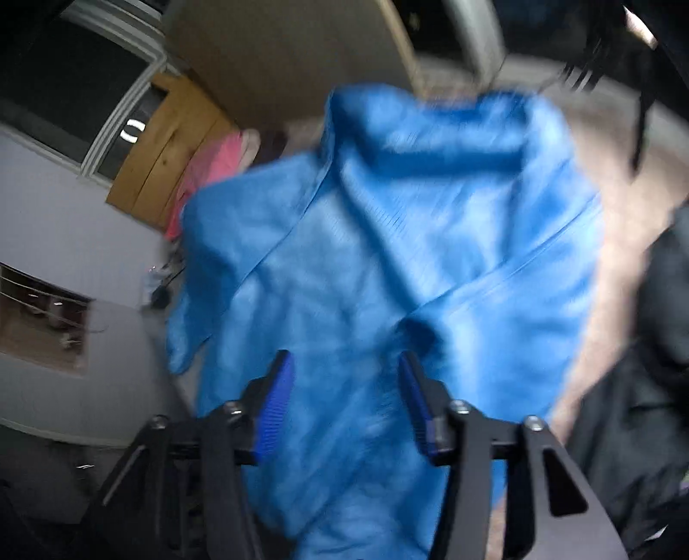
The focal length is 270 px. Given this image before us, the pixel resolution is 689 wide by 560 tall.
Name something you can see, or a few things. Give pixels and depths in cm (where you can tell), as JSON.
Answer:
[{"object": "blue jacket", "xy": [388, 259], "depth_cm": 27.0}, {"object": "wooden headboard", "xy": [159, 147]}]

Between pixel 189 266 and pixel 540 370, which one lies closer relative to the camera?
pixel 540 370

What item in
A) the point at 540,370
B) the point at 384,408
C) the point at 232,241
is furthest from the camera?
the point at 232,241

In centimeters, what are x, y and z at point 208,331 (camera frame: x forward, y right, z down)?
(40.6, -23.2, 7.5)

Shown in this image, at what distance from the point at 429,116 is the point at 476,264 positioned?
18.2 centimetres

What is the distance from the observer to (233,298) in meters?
0.36

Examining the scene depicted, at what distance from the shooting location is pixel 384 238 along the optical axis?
0.28m

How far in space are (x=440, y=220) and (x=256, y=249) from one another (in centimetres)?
24.9

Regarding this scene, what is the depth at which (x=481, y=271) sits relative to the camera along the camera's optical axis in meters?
0.21

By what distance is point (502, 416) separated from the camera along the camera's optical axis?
0.17 metres

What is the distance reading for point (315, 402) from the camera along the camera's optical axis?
0.876ft

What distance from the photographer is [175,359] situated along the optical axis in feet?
1.38

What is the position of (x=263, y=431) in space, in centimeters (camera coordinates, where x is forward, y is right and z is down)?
(7.4, -2.6, 4.7)

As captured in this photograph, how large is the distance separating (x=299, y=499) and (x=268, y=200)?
404 mm

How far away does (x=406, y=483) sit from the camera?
18.9 centimetres

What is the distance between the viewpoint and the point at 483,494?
42 millimetres

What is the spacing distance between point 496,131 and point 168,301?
2.376 feet

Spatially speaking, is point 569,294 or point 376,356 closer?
point 569,294
